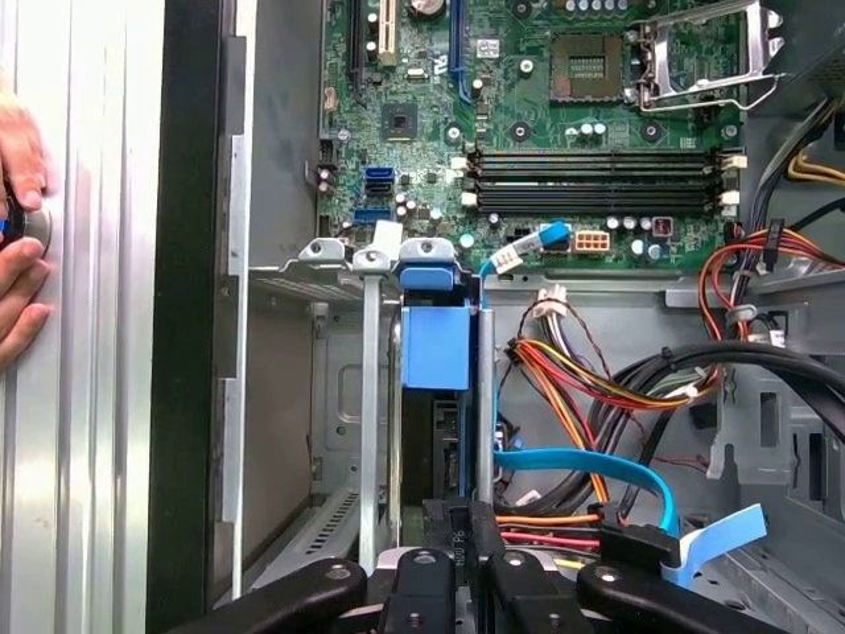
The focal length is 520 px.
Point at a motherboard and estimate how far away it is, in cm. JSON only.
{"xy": [482, 122], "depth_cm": 31.1}
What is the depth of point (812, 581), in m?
0.236
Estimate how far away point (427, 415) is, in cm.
17.1
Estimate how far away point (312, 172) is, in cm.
30.8
